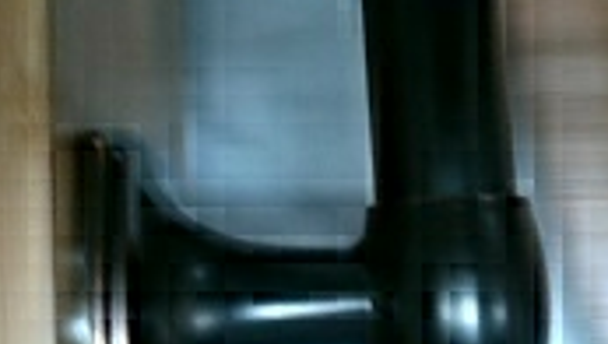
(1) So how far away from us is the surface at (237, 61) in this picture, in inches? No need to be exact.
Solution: Approx. 9 in
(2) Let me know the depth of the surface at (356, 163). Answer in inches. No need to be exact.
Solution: Approx. 9 in
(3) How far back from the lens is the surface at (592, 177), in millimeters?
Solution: Approx. 228 mm
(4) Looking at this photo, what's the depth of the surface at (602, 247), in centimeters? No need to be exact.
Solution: Approx. 23 cm
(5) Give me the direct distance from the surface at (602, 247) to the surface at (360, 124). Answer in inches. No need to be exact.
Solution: Approx. 2 in
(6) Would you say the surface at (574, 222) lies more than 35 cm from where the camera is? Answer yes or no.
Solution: No
